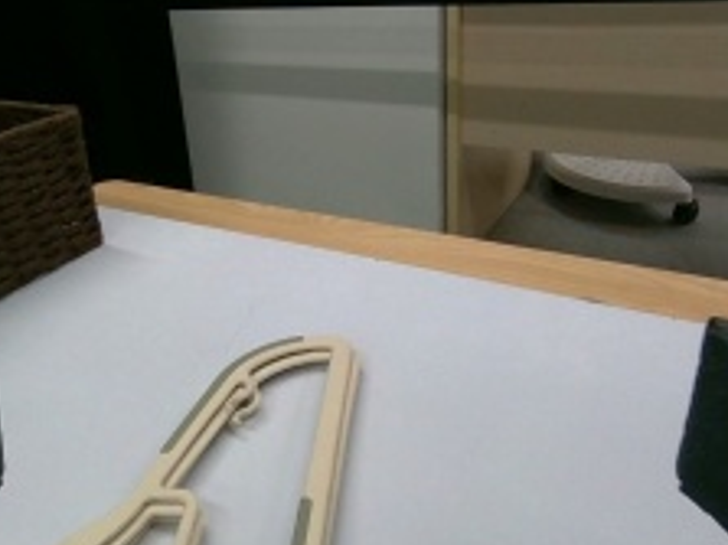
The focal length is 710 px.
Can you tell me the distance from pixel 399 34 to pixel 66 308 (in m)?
1.191

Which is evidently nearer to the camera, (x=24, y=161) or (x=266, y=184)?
(x=24, y=161)

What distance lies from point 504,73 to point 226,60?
66.5 centimetres

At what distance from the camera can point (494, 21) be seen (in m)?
1.475

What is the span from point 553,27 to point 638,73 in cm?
17.9

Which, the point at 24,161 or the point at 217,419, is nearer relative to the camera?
the point at 217,419

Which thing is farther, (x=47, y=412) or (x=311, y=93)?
(x=311, y=93)

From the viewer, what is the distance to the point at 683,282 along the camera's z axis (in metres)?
0.521

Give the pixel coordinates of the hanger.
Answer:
[236, 543]

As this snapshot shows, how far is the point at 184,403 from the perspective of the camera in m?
0.397

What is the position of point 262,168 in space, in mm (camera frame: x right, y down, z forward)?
(-266, -269, 1828)

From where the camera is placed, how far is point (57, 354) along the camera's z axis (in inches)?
17.52

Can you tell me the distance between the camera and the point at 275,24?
1.635 meters

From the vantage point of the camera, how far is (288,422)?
37.9cm

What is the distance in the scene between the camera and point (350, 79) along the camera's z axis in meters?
1.618

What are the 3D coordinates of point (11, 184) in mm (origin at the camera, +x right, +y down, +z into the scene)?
(-261, -66, 499)

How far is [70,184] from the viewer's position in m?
0.545
